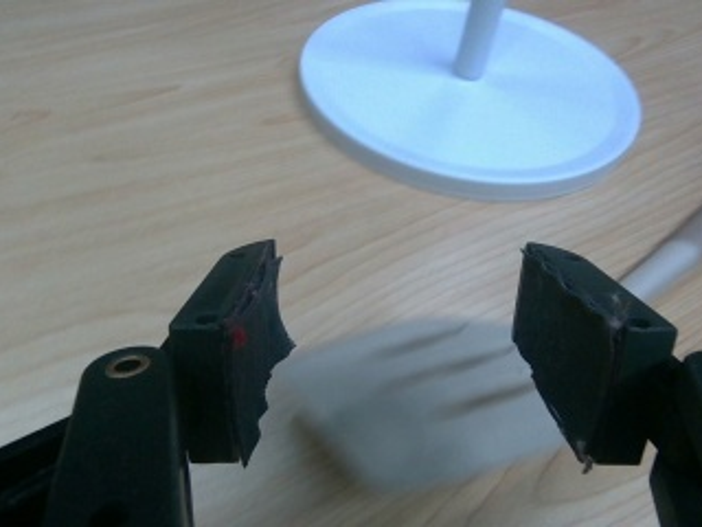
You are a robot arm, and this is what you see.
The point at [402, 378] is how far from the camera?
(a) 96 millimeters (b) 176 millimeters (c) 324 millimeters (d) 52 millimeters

b

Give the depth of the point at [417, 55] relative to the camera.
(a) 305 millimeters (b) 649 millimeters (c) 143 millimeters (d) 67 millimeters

a

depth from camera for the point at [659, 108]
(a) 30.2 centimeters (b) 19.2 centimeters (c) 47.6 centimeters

a

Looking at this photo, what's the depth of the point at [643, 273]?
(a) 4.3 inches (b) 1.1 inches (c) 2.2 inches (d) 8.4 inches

d

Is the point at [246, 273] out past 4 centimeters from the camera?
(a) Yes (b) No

a

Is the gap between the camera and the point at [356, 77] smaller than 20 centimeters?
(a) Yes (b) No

b

